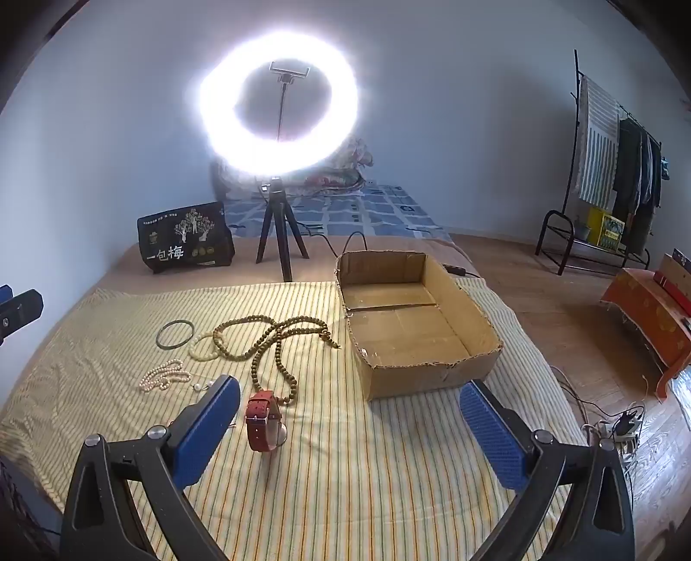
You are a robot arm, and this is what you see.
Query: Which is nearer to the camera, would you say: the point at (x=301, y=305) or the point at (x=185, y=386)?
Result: The point at (x=185, y=386).
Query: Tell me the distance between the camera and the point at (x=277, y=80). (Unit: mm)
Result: About 335mm.
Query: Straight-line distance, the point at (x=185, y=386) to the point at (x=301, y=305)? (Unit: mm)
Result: About 221mm.
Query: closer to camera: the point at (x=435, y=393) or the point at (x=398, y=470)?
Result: The point at (x=398, y=470).
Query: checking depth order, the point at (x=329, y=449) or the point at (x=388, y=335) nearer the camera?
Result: The point at (x=329, y=449).
